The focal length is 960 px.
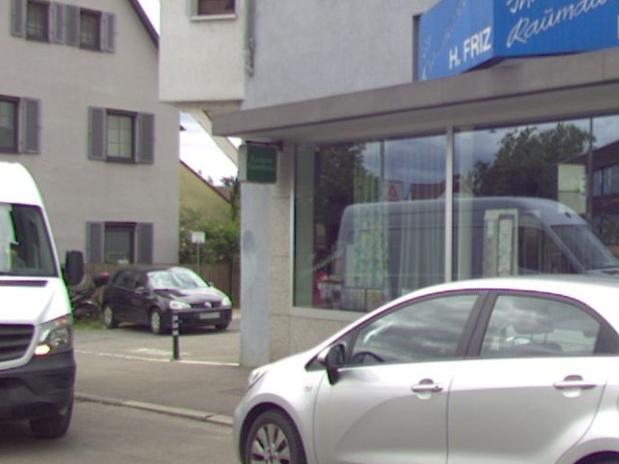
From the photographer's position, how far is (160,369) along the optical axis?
15.0 m

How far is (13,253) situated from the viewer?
9.78 metres

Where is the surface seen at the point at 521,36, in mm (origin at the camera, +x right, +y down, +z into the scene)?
(1963, -1755, 8680)

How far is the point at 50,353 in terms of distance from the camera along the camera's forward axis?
27.2 feet

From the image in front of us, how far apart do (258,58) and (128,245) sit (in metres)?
16.1

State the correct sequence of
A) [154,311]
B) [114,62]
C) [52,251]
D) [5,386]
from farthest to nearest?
[114,62]
[154,311]
[52,251]
[5,386]

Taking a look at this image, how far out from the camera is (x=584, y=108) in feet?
30.2

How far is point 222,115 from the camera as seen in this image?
15548mm

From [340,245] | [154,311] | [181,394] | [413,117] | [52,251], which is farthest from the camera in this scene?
[154,311]

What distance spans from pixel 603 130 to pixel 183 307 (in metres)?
11.4

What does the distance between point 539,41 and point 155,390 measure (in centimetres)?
635

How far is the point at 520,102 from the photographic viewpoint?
9.19m

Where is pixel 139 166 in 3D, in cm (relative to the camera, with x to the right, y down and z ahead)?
(-481, -185, 2916)

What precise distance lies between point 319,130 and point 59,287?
402 cm

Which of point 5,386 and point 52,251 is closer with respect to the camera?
point 5,386

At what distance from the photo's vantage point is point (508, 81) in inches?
349

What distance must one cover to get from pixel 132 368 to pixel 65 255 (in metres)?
6.23

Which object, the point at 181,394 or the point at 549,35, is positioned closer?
the point at 549,35

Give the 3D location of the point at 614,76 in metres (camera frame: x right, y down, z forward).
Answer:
(2.61, -1.31, 7.92)

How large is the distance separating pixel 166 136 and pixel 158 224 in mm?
2557

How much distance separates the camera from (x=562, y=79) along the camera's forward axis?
8.33m

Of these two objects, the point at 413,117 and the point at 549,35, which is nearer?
the point at 549,35

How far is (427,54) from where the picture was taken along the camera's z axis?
1097 centimetres
